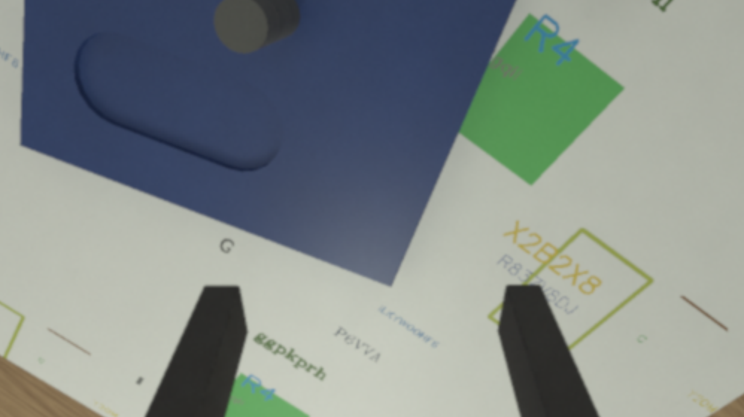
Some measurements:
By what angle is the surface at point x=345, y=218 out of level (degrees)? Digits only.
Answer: 0
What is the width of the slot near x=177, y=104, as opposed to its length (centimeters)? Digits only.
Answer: 3.9
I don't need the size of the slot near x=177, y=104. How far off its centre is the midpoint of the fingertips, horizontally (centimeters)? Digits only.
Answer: 9.9
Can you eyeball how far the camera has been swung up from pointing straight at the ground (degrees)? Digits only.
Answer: 28
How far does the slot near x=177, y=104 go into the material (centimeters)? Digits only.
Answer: 0.3
